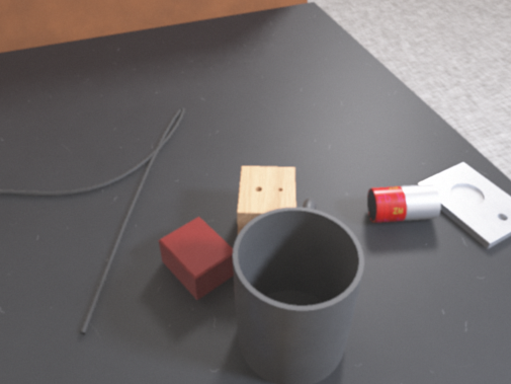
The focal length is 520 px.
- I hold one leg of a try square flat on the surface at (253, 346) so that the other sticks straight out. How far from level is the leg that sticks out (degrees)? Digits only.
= 1
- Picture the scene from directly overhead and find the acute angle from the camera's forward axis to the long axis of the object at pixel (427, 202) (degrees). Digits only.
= 85
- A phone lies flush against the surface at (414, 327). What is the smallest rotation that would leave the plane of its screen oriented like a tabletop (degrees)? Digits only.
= 0
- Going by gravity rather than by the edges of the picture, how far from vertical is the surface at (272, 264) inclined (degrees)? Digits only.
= 1
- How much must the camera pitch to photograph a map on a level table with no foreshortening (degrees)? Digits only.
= 46
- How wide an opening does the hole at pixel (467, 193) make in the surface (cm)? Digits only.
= 3
